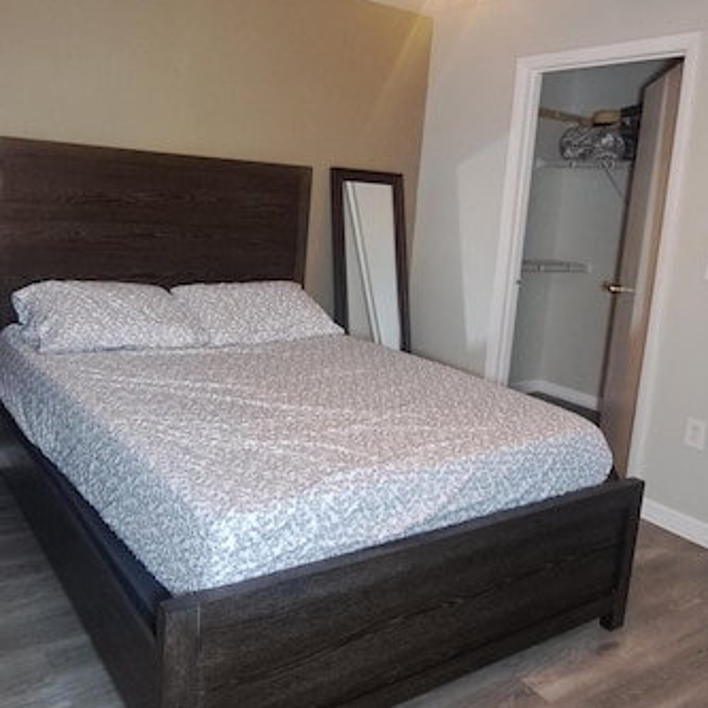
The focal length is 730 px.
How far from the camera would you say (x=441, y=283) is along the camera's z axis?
166 inches

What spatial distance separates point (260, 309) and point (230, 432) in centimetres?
140

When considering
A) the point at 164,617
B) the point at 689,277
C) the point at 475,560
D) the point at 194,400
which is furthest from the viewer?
the point at 689,277

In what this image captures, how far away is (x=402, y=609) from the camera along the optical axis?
1.80 meters

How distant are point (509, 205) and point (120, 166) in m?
1.94

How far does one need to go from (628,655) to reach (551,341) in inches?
121

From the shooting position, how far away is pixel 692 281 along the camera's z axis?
3007 mm

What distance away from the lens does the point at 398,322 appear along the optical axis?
418 cm

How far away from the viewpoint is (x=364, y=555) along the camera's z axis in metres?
1.70

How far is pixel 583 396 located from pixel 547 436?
295 cm

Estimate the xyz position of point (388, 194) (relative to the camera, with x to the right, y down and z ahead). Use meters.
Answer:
(0.19, -0.91, 4.13)

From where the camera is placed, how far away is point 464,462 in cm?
194

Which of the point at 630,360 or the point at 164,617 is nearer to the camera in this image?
the point at 164,617

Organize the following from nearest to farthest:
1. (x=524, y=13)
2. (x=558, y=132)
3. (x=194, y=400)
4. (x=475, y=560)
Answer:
(x=475, y=560) < (x=194, y=400) < (x=524, y=13) < (x=558, y=132)

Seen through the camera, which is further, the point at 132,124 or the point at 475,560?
the point at 132,124

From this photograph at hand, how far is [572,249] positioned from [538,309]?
0.47 m

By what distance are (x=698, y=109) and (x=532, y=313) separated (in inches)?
90.8

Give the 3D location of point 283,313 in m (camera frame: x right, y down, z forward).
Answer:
(-0.33, -0.19, 3.39)

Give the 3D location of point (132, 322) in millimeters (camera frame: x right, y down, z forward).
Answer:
(-884, -132, 2910)

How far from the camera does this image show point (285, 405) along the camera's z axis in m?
2.31

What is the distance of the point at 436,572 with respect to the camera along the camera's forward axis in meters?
1.84

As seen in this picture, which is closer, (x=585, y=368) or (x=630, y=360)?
(x=630, y=360)

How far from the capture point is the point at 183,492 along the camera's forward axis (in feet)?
5.32
